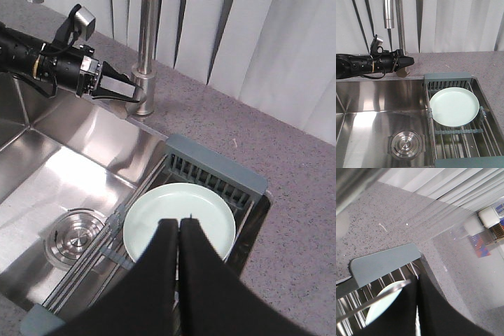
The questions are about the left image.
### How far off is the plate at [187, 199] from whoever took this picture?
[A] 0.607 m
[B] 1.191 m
A

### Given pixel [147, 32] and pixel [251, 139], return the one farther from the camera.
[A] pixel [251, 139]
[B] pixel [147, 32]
A

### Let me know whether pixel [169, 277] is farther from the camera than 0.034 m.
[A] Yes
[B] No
A

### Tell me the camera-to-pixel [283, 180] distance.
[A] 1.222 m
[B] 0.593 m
B

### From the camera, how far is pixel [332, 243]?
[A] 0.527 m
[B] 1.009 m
A

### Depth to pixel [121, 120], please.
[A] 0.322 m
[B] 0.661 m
B

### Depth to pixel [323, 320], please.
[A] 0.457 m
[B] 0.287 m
A

